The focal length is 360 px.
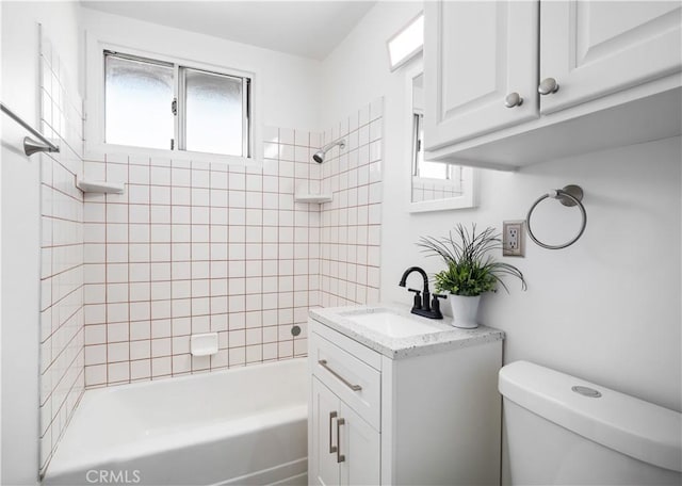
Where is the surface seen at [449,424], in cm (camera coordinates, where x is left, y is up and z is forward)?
(-33, -55, 109)

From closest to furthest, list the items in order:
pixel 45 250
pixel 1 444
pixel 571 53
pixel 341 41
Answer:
pixel 571 53 < pixel 1 444 < pixel 45 250 < pixel 341 41

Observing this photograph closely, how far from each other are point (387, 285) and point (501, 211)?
75 cm

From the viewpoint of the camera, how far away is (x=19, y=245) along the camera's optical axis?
1087 millimetres

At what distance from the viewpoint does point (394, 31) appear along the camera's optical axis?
5.79 feet

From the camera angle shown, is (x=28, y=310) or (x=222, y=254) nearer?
(x=28, y=310)

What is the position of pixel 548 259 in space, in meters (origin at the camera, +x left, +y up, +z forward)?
(-0.62, -0.05, 1.07)

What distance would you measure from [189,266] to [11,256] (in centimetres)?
119

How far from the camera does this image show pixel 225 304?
232 cm

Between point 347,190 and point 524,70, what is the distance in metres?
1.47

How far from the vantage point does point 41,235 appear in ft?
4.10

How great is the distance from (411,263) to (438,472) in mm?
831

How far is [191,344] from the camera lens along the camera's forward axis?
2.22 metres

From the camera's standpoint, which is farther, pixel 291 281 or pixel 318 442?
pixel 291 281

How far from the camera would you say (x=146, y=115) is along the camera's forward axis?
2211 mm

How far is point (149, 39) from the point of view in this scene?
2117mm

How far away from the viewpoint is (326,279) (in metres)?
2.45

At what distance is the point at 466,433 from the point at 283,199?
70.9 inches

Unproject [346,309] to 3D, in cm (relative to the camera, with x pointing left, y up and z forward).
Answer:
(-3, -29, 156)

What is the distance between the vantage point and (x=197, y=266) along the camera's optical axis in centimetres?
224

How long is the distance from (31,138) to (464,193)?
1488 millimetres

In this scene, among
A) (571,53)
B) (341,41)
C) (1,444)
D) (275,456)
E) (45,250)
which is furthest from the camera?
(341,41)

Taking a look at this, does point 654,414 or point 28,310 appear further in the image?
point 28,310
